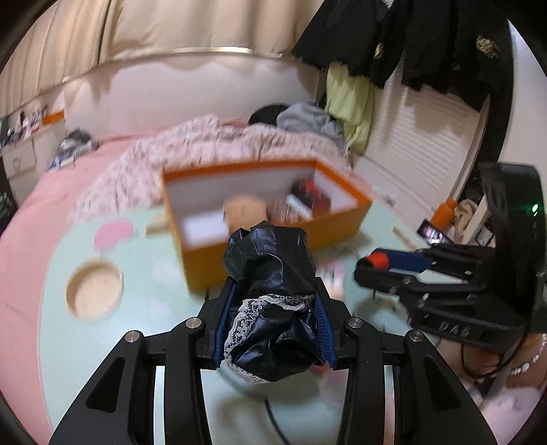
- Is the spool at [378, 262] or point [396, 84] the nearer one?
A. the spool at [378, 262]
B. point [396, 84]
- A.
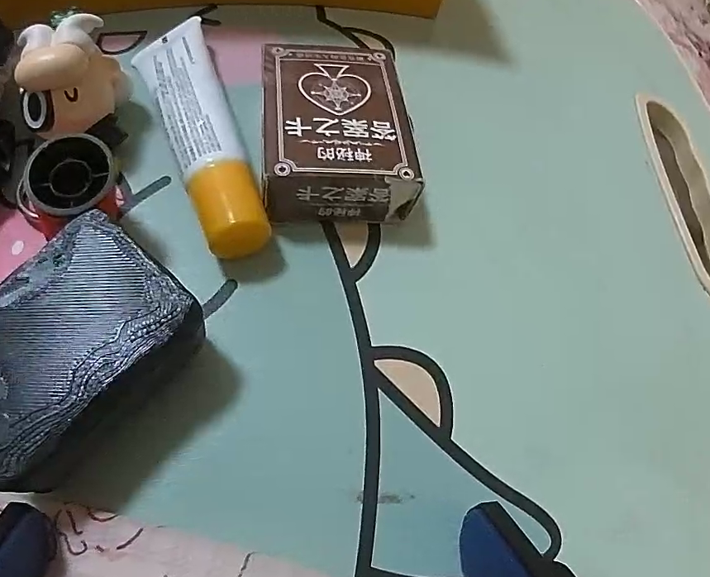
- Is the dark case at [68, 357] or the yellow cap at [232, 212] the nearer one?
A. the dark case
B. the yellow cap
- A.
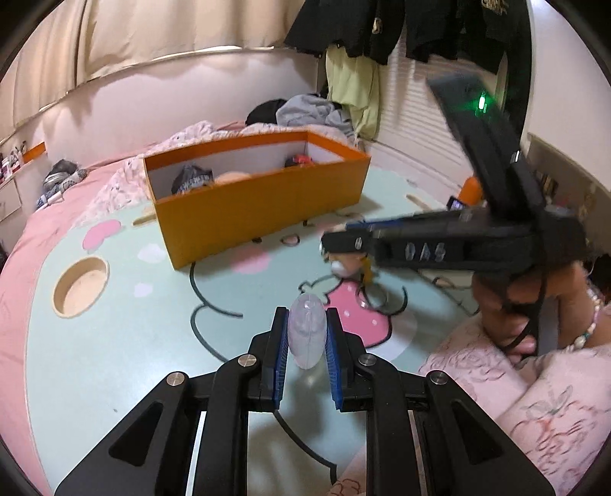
- Is point [338, 105] or point [349, 273] the nearer one?
A. point [338, 105]
B. point [349, 273]
- B.
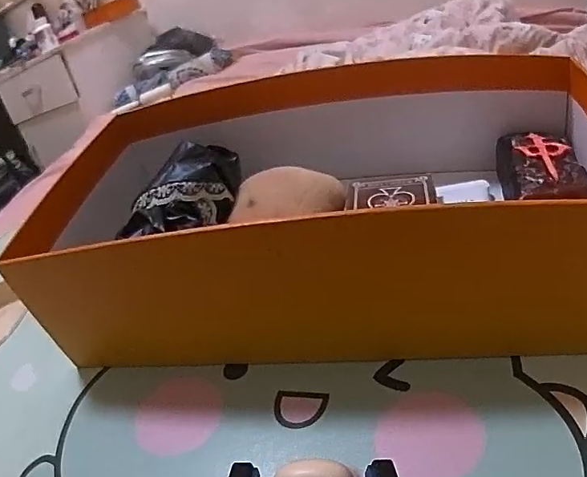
- Is point [390, 301] or point [277, 214] the nearer one?
A. point [390, 301]
B. point [277, 214]
- A.
